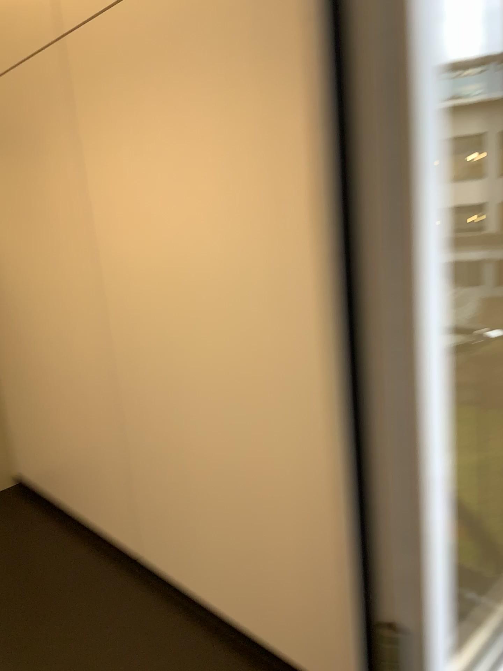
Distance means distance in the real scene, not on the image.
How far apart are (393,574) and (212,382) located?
133cm

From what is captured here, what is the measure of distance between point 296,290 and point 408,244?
100 cm

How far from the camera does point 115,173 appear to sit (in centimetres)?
193

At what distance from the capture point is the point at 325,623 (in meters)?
1.64

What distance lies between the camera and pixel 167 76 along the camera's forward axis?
1623mm

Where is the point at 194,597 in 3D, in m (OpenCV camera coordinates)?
(-0.22, 1.04, 2.15)

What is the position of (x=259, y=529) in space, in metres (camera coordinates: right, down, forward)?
(0.03, 0.64, 1.77)

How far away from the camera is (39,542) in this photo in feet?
8.95

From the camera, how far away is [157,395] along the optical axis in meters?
2.05

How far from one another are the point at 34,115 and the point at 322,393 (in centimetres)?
172

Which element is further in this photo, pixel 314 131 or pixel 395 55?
pixel 314 131

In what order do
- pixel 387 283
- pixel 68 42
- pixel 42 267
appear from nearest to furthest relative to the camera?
pixel 387 283
pixel 68 42
pixel 42 267

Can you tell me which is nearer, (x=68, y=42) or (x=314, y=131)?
(x=314, y=131)

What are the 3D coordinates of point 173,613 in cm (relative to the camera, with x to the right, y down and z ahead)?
(-30, 110, 215)

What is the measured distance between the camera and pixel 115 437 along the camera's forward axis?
2.38m

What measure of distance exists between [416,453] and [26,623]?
2.23 metres

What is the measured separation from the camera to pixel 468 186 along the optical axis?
1.03 metres

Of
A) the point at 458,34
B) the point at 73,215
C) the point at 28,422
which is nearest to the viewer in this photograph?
the point at 458,34

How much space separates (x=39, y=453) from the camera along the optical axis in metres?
3.11

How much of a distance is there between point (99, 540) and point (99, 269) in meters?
1.38

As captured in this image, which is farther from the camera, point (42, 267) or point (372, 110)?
point (42, 267)

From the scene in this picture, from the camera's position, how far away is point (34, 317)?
275cm

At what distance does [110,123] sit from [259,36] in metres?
0.74
